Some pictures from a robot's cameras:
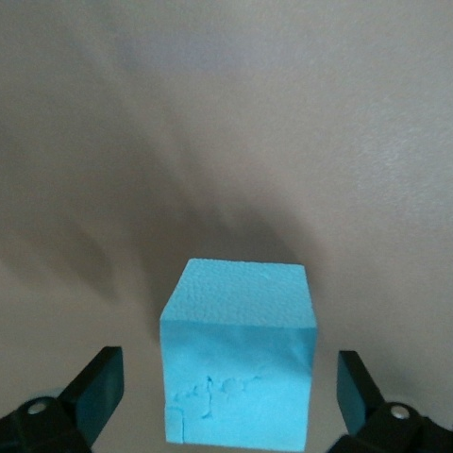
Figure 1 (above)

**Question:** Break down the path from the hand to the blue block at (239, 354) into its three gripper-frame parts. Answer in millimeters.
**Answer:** Right 5 mm, up 21 mm, back 33 mm.

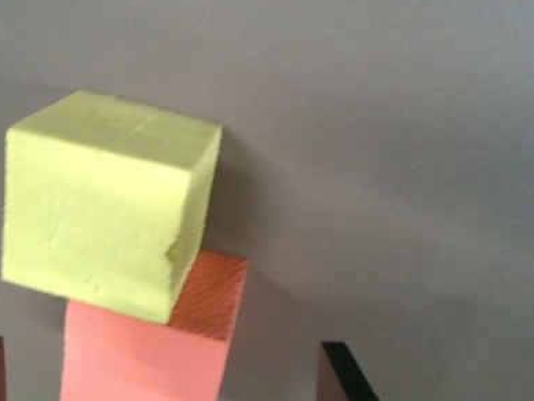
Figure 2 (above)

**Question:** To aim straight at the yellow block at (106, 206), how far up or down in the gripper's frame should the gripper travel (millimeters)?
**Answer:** Up 49 mm.

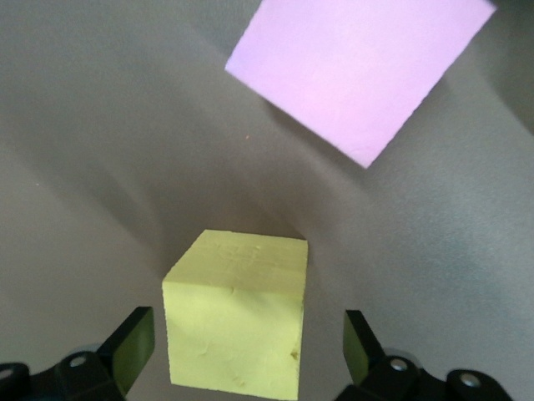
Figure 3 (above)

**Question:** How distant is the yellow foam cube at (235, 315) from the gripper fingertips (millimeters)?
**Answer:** 27 mm.

